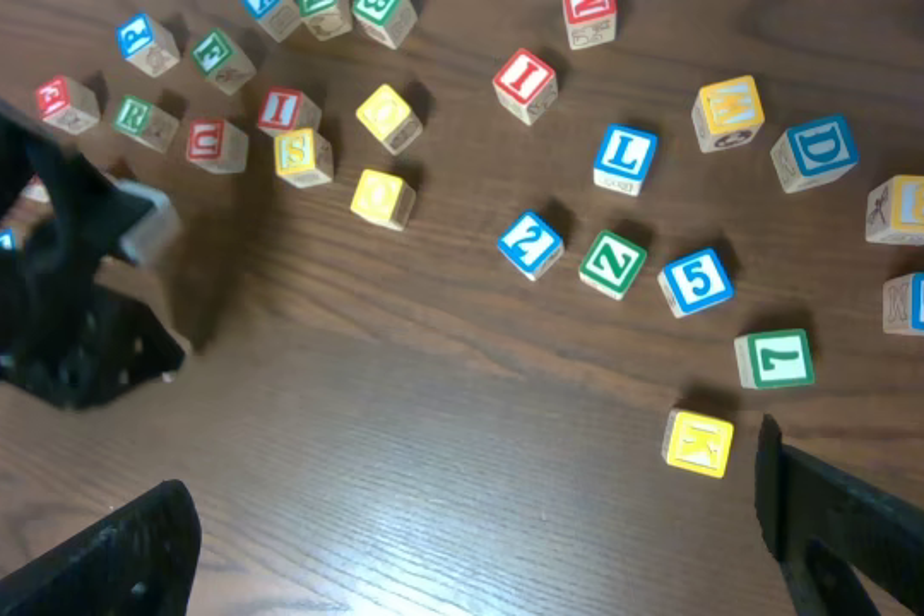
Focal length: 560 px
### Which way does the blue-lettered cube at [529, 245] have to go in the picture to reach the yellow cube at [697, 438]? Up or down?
down

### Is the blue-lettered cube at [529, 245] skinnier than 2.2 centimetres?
No

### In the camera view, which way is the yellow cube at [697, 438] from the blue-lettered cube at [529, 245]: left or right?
right

